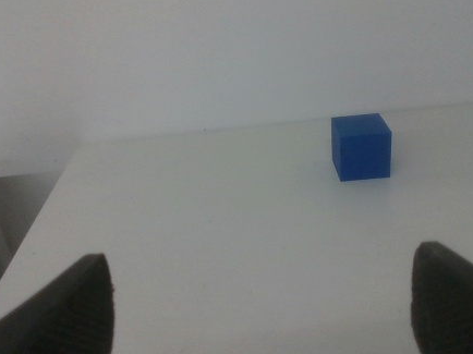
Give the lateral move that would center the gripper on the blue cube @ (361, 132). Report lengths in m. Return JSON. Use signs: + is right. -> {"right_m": 0.104}
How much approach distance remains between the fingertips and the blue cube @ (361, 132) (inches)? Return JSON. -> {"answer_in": 13.9}
